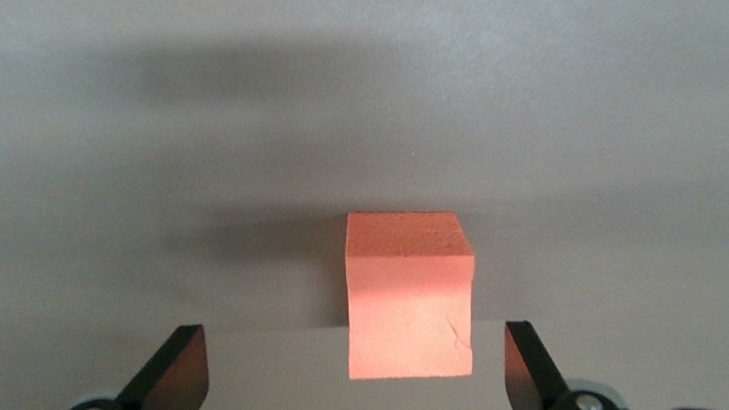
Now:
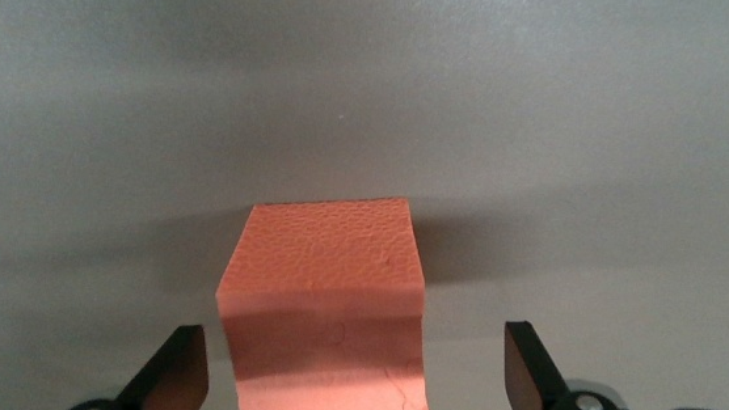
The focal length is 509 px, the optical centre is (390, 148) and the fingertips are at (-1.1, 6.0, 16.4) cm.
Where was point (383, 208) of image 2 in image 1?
[439, 217]
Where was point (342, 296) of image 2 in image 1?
[422, 262]
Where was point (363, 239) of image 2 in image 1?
[430, 233]
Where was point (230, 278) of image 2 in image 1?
[350, 249]
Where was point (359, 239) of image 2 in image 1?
[427, 233]
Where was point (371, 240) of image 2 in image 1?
[435, 234]
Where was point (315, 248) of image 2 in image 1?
[399, 237]
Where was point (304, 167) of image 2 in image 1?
[384, 187]
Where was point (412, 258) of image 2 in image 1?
[464, 244]
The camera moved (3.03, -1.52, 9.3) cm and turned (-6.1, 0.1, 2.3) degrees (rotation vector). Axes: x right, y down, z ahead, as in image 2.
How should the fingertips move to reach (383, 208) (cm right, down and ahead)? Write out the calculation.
Same point in image 1: (439, 217)
Lens distortion: small
Without the rotation = (439, 217) rotated by (6.1, -0.1, -2.3) degrees = (439, 160)
Disparity in x = 439 − 383 = 56 px
Pixels from centre = 439 − 390 = 49 px
Depth = (focal length × move right − pixels from centre × move ahead) / disparity = (509 × 3.03 − 49 × 9.3) / 56 = (1542.27 − 455.7) / 56 = 1086.57 / 56 = 19.4 cm
Right of the camera = (x − centre x) × depth / focal length = (383 − 390) × 19.4 / 509 = -0.3 cm
Down from the camera = (y − centre y) × depth / focal length = (208 − 148) × 19.4 / 509 = 2.3 cm
From the fingertips = (right, down, depth) − fingertips = (-0.3, 2.3, 19.4) − (-1.1, 6.0, 16.4) = (0.8, -3.7, 3.0) cm
Would the fingertips close on that exact spot? no
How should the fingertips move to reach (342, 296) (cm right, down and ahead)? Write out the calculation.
Same point in image 1: (422, 262)
Lens distortion: small
Without the rotation = (422, 262) rotated by (6.1, -0.1, -2.3) degrees = (424, 205)
Disparity in y = 205 − 296 = -91 px
Pixels from centre = 205 − 148 = 57 px
Depth = (focal length × move down − pixels from centre × move ahead) / disparity = (509 × (-1.52) − 57 × 9.3) / (-91) = (-773.68 − 530.1) / (-91) = -1303.78 / (-91) = 14.3 cm
Right of the camera = (x − centre x) × depth / focal length = (342 − 390) × 14.3 / 509 = -1.3 cm
Down from the camera = (y − centre y) × depth / focal length = (296 − 148) × 14.3 / 509 = 4.2 cm
From the fingertips = (right, down, depth) − fingertips = (-1.3, 4.2, 14.3) − (-1.1, 6.0, 16.4) = (-0.2, -1.8, -2.1) cm
Would the fingertips close on that exact spot? no
